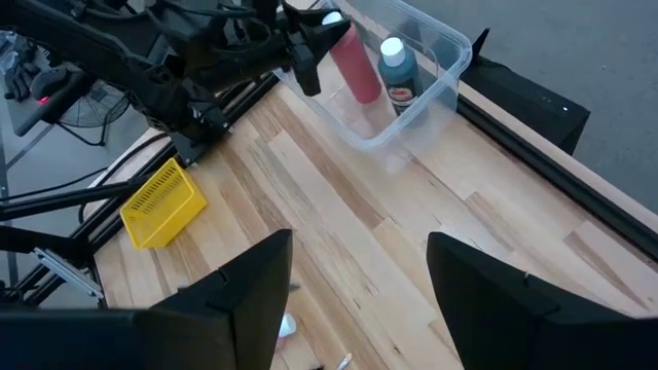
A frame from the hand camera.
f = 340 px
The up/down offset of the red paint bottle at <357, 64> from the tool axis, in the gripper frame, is 5.3 cm up.
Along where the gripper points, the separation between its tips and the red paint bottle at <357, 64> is 42.1 cm.
